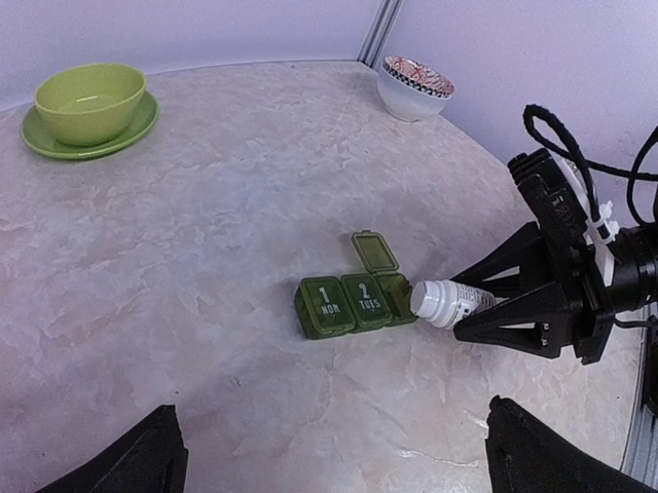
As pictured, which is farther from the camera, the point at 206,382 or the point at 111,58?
the point at 111,58

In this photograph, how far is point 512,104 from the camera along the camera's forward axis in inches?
22.80

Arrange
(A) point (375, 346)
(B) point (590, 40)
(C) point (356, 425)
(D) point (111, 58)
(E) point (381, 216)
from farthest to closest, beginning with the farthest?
(B) point (590, 40), (D) point (111, 58), (E) point (381, 216), (A) point (375, 346), (C) point (356, 425)

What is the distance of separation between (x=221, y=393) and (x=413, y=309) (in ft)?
0.447

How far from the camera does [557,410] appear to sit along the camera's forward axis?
0.252 m

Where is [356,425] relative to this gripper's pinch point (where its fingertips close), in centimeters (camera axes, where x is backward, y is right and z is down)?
(-11.0, 1.5, 5.9)

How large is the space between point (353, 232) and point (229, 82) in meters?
0.294

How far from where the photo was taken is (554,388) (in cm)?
26.7

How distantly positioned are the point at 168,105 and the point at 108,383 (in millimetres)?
321

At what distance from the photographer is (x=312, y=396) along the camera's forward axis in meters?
0.209

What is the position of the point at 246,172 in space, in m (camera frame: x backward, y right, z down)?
(-0.332, -0.079, -0.071)

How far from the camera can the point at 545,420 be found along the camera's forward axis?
242mm

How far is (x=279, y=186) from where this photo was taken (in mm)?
331

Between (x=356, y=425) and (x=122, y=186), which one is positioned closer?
(x=356, y=425)

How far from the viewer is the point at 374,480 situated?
0.599 ft

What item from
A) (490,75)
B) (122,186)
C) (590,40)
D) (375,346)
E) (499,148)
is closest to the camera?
(375,346)

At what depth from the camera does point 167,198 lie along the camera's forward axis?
0.278 meters

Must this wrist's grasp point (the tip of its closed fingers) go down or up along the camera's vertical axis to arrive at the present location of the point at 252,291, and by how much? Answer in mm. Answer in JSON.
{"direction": "up", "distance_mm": 20}

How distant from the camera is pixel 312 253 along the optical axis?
0.950ft

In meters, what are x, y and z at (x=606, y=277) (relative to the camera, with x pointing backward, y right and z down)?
(-0.171, 0.163, 0.018)

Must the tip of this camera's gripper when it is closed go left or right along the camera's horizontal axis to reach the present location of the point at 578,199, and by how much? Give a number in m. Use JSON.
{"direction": "right", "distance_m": 0.124}

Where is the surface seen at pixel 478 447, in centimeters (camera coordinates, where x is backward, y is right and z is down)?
(-21.3, 10.4, 14.0)

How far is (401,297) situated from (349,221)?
0.101 metres

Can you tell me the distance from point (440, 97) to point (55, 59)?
1.721 feet

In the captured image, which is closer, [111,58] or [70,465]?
[70,465]

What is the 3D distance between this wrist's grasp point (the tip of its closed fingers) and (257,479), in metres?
0.111

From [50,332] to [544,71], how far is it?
0.739m
